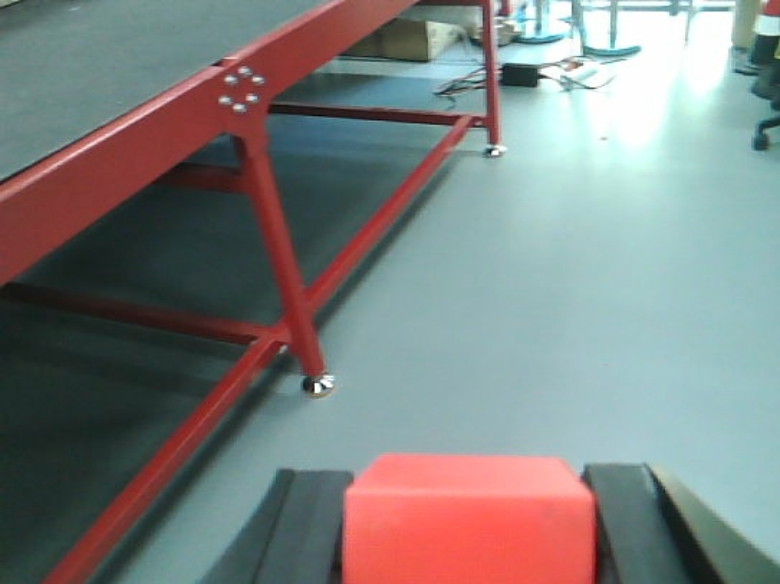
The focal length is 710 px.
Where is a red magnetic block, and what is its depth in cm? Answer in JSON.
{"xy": [467, 556], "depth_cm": 9.4}
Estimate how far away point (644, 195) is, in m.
2.274
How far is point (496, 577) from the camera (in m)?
0.094
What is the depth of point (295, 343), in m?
1.570
